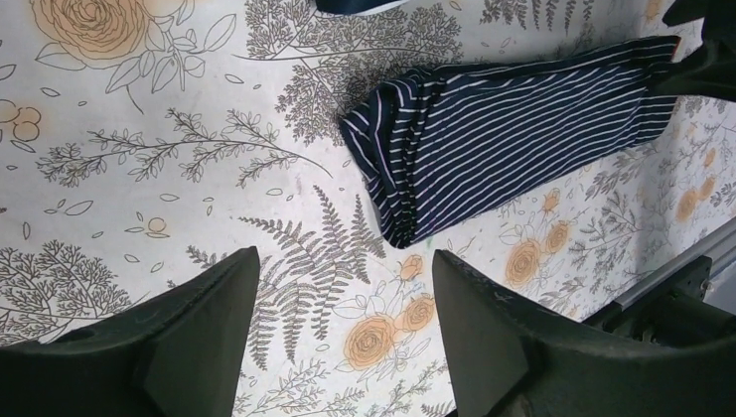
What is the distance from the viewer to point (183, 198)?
197 millimetres

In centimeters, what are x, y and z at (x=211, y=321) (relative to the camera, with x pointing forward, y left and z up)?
(9.8, 3.7, -2.6)

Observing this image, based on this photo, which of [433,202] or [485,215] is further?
[485,215]

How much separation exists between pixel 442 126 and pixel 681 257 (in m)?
0.447

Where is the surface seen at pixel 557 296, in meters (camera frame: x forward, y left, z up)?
(0.396, -0.172, -0.080)

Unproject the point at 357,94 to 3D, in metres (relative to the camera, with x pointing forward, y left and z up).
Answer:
(0.229, 0.006, 0.061)

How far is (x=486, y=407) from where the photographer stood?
0.093m

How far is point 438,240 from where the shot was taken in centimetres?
29.4

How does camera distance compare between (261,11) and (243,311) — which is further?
(261,11)

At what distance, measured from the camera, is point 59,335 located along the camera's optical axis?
0.610 feet

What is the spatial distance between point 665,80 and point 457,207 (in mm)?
168

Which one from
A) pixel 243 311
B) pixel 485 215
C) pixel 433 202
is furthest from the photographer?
pixel 485 215

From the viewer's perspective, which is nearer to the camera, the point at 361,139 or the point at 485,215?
the point at 361,139

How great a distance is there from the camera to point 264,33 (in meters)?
0.195

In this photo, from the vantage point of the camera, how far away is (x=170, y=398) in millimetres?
77

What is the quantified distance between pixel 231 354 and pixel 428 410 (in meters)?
0.273

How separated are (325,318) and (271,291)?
0.142 ft

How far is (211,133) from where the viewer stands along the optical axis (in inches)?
7.70

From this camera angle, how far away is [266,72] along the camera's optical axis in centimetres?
20.1

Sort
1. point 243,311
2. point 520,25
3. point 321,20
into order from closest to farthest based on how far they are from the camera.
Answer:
point 243,311, point 321,20, point 520,25

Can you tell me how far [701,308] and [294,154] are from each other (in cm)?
48.3

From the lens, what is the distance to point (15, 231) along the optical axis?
166 millimetres

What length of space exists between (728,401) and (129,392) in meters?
0.073
